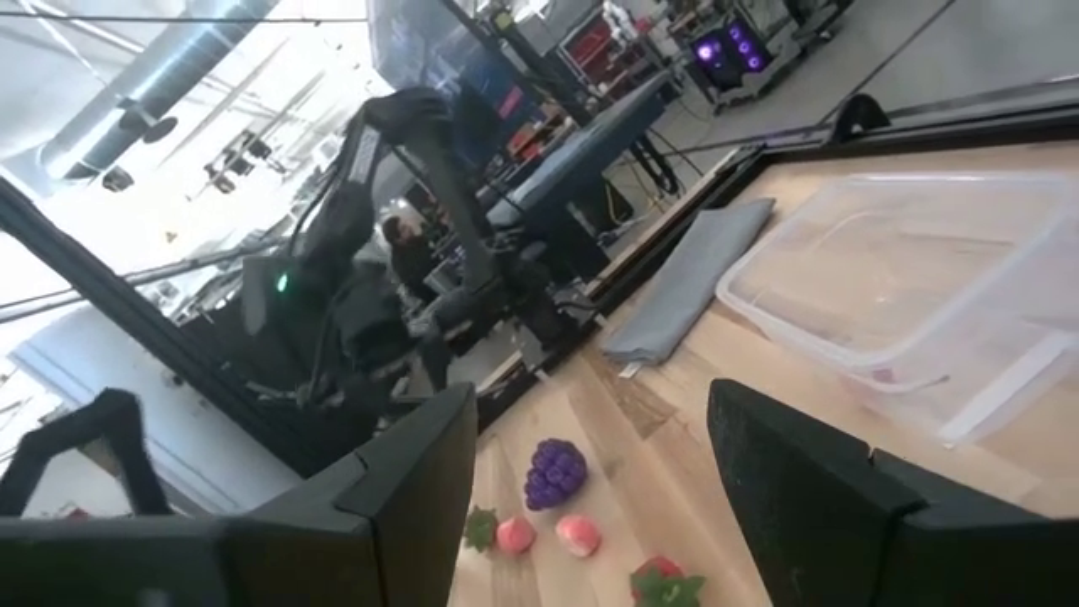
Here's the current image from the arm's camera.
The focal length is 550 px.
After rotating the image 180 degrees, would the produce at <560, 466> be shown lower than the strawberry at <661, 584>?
yes

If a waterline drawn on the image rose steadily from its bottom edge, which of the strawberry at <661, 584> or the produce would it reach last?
the produce

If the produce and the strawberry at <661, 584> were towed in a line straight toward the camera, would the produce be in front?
no

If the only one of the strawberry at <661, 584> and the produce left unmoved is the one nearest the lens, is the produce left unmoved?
no

